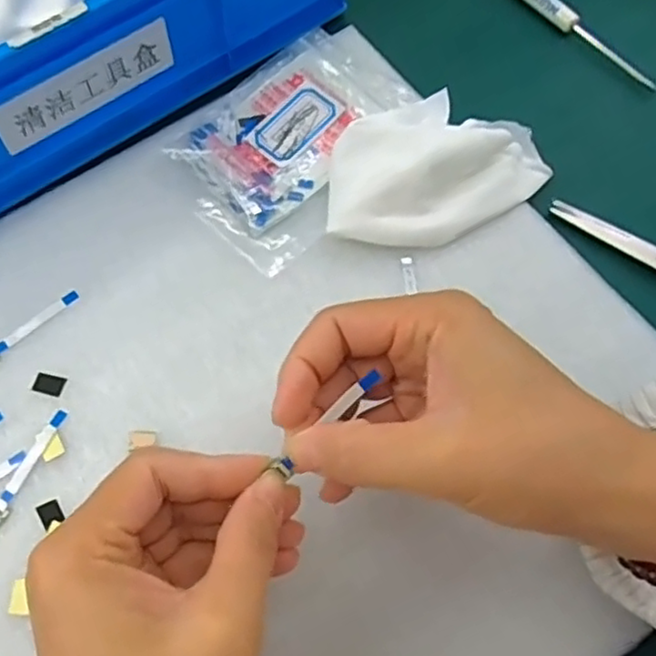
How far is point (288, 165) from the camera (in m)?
0.36
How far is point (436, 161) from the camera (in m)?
0.33
